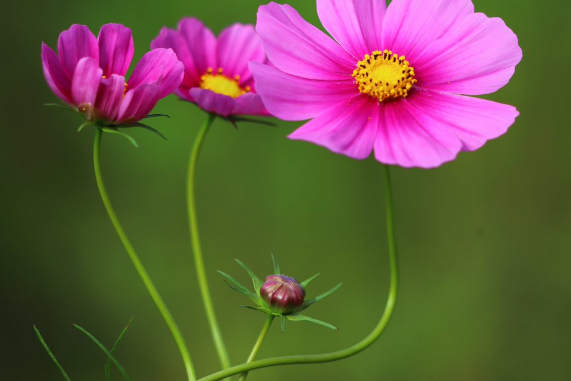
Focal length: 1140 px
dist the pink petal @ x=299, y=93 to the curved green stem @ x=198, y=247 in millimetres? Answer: 47
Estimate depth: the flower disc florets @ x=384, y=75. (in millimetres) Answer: 292
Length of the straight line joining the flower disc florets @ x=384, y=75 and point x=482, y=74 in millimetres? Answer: 25
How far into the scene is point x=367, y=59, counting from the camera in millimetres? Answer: 299
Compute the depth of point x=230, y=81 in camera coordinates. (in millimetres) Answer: 326
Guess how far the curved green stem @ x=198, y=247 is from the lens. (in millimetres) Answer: 287
